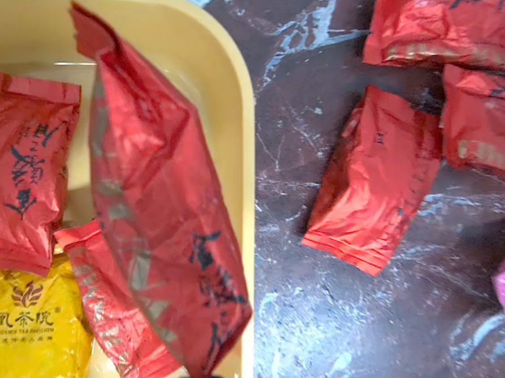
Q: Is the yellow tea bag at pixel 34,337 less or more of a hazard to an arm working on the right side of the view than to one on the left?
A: Less.
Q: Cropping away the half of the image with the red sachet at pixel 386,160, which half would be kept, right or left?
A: Left.
